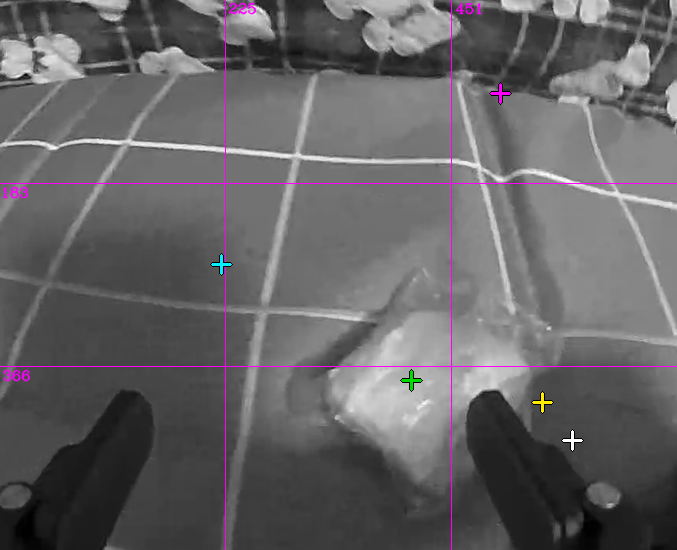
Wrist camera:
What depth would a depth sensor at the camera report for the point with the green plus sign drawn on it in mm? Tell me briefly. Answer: I'd estimate 136 mm.
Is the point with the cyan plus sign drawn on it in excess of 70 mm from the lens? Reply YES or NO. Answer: YES.
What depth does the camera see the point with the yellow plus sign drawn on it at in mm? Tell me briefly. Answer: 146 mm.
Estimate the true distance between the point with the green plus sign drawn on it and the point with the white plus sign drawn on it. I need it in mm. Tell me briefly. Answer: They're about 60 mm apart.
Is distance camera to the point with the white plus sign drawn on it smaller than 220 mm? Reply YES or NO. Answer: YES.
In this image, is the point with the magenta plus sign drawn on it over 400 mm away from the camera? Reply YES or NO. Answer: NO.
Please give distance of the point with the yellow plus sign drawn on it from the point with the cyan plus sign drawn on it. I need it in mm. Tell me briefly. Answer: approx 125 mm
